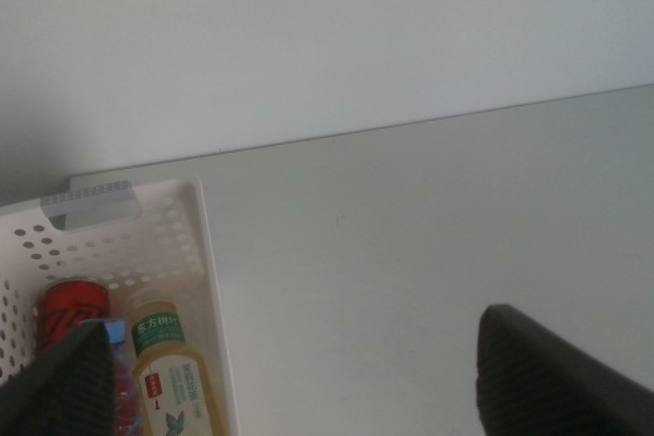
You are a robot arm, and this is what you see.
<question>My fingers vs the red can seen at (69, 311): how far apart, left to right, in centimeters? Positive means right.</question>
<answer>-18.2</answer>
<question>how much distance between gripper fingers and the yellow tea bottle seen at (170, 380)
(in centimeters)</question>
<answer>36.3</answer>
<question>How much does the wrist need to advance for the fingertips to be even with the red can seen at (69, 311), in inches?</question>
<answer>13.5</answer>
